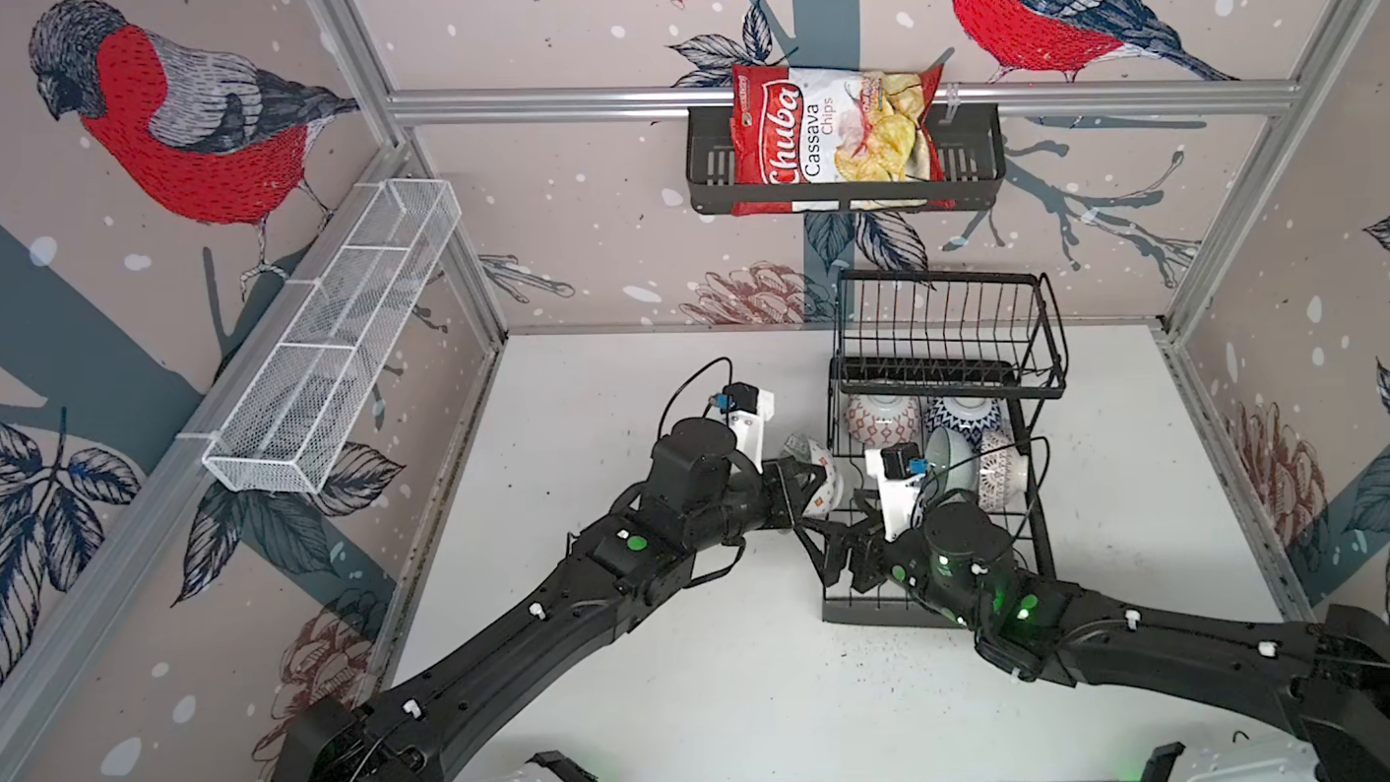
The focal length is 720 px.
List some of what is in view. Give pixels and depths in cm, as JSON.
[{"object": "red cassava chips bag", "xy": [789, 126], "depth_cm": 88.3}]
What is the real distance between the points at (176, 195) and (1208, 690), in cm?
95.8
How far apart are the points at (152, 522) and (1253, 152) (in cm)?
132.3
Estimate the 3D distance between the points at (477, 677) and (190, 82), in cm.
63.6
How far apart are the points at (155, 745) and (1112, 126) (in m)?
1.267
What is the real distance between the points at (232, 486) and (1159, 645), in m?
0.803
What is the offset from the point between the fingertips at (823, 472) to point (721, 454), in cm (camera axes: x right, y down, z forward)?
-9.1, -3.6, -18.1
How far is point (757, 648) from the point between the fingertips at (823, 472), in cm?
26.8
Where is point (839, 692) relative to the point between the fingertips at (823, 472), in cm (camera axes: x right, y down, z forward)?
2.2, 27.3, 8.0
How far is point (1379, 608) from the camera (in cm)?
84.3
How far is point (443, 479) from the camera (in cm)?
110.1
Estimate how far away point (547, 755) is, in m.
0.675
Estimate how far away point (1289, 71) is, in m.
0.938
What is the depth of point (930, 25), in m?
0.904
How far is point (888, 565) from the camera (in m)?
0.697
